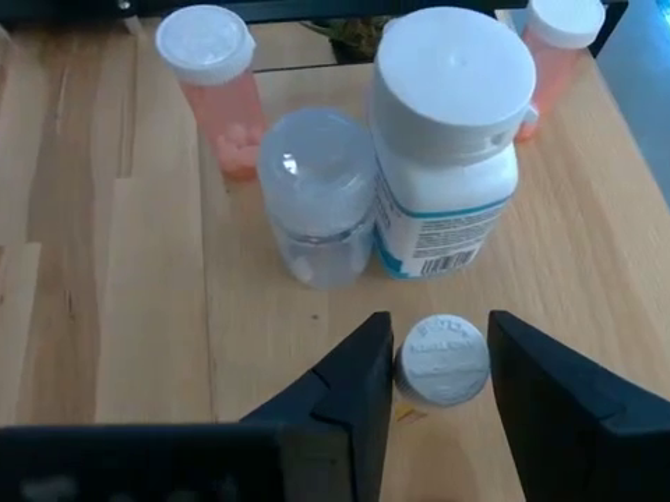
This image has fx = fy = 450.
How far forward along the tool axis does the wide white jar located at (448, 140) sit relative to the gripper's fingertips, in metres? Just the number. 0.012
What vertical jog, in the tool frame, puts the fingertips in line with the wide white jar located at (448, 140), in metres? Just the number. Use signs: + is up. 0.043
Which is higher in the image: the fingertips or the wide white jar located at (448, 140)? the wide white jar located at (448, 140)
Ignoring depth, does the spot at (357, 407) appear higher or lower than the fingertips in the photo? lower
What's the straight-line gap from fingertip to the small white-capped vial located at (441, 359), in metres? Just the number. 0.019
